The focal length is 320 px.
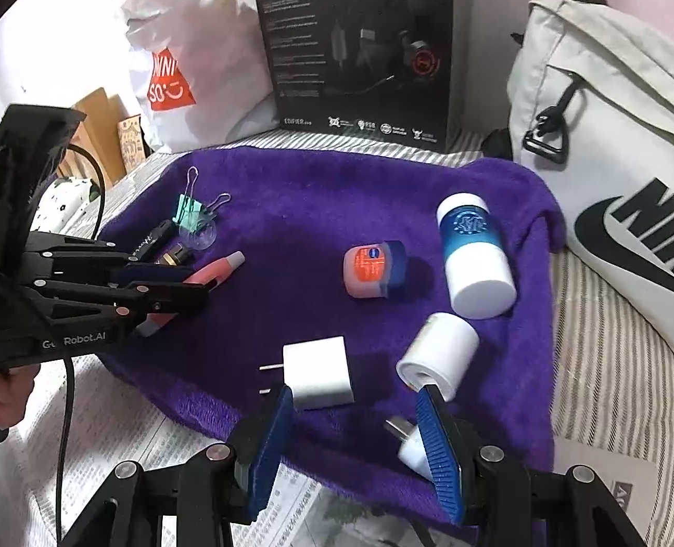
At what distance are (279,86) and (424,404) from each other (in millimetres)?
370

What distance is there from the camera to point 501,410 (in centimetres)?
12.1

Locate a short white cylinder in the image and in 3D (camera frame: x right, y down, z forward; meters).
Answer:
(440,357), at (0.044, 0.035, 0.127)

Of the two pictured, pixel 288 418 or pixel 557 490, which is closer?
pixel 557 490

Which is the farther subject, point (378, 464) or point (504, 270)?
point (504, 270)

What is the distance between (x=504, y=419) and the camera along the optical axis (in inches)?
4.47

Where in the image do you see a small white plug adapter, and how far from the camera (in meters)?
[409,448], 0.109 meters

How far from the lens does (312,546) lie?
4.08 inches

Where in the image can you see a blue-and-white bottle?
(474, 263)

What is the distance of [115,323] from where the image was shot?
12.1 centimetres

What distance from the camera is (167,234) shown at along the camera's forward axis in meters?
0.25

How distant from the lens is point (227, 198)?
280mm

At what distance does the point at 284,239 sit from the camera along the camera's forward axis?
0.755ft

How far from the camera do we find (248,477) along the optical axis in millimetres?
65

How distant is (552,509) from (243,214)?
270 millimetres

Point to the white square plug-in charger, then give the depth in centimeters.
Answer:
[318, 373], 13.1 centimeters

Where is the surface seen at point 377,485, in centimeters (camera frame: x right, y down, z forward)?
(1.3, 7.2, 9.1)

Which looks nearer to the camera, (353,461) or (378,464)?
(353,461)

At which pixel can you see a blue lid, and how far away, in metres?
(398,268), 0.173 metres

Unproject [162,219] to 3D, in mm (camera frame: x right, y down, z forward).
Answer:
(-165, -55, 270)

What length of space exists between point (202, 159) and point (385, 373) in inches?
10.67

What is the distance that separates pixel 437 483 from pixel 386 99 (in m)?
0.32

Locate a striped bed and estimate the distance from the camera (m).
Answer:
(625, 373), 0.131 m
